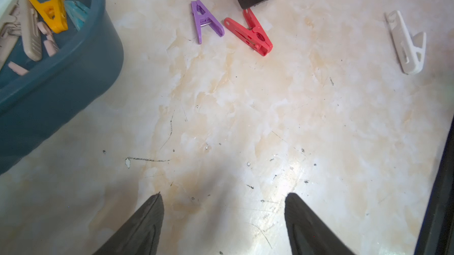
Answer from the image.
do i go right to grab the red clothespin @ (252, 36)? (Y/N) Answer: Y
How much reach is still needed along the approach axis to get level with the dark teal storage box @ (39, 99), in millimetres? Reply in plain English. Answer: To be level with the dark teal storage box @ (39, 99), the gripper must still advance 28 millimetres.
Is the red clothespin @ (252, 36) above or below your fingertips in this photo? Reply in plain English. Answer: The red clothespin @ (252, 36) appears above the fingertips in the photo.
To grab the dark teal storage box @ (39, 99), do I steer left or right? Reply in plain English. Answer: The dark teal storage box @ (39, 99) is positioned to the gripper's left.
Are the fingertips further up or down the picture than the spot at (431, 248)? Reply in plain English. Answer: The fingertips are further up in the picture.
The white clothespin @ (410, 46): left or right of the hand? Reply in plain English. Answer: Horizontally, the white clothespin @ (410, 46) is offset from the gripper to the right.
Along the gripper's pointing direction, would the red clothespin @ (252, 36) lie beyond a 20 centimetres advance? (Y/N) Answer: N
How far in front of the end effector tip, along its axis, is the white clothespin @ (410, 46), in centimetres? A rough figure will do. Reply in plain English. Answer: The approach depth from the fingertips to the white clothespin @ (410, 46) is about 15 centimetres.
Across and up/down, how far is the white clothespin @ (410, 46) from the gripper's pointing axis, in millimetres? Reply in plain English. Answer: Aligning the claw with the white clothespin @ (410, 46) in the gripper's frame takes 223 millimetres to the right and 59 millimetres up.
